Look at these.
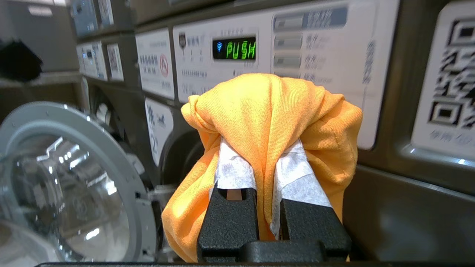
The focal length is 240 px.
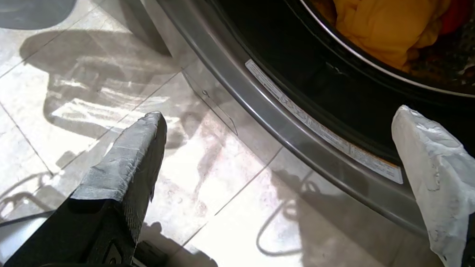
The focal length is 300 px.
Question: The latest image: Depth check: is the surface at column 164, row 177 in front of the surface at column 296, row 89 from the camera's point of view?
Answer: No.

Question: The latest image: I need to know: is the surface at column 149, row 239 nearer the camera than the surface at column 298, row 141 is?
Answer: No.

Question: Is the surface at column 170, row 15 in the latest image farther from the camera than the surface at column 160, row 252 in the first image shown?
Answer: No.

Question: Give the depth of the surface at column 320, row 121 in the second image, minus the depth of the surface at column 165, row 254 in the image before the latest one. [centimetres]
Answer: -24.0 cm.

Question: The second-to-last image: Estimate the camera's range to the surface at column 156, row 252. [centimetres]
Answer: 59.4 cm.

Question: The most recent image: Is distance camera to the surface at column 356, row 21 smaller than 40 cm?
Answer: No.

